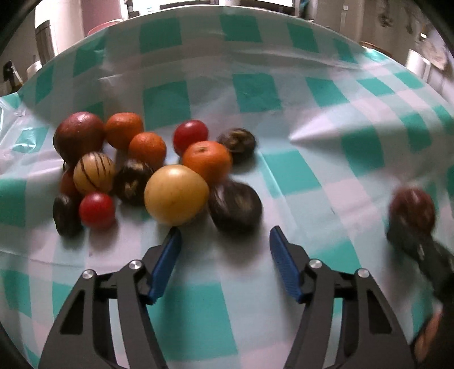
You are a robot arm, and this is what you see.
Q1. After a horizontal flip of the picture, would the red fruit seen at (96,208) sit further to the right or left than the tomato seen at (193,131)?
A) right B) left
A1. A

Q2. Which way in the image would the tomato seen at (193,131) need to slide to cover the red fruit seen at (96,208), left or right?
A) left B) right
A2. A

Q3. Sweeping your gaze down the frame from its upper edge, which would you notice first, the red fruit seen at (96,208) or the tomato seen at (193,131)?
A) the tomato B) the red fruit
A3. A

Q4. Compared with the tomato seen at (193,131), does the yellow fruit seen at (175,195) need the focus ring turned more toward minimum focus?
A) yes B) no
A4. A

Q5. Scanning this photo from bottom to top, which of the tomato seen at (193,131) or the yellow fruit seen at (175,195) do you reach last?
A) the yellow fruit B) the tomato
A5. B

